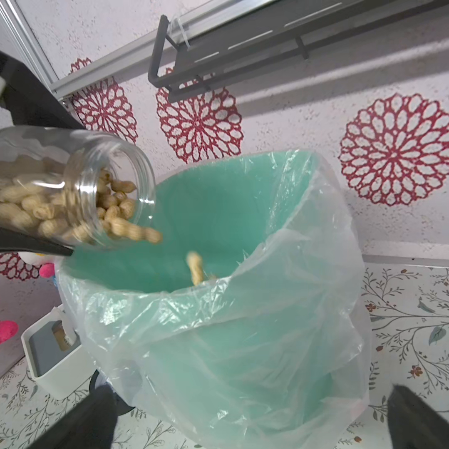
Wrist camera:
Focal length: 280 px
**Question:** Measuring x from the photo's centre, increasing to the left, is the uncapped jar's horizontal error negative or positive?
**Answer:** positive

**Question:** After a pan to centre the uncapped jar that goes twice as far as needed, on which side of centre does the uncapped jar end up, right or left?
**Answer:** right

